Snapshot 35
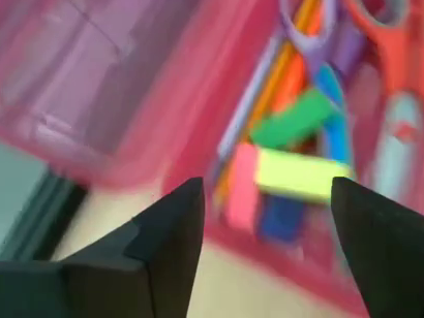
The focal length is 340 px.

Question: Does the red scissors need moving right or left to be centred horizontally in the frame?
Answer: Left.

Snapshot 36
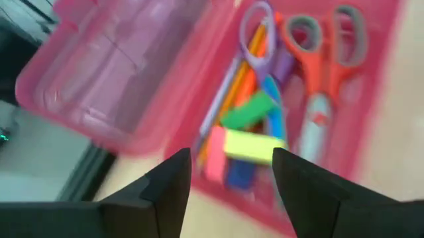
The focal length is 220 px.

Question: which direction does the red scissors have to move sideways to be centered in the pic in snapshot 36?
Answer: Left.

